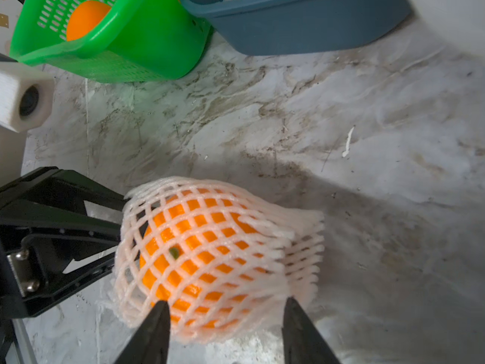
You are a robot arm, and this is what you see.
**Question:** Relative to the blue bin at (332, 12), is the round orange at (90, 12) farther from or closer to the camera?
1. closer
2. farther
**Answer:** 2

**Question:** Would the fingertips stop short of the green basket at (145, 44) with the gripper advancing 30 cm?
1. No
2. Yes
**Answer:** 1

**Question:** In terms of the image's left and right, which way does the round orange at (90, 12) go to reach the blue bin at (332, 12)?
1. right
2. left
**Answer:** 1

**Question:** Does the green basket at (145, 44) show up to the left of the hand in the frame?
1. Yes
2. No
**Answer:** 1

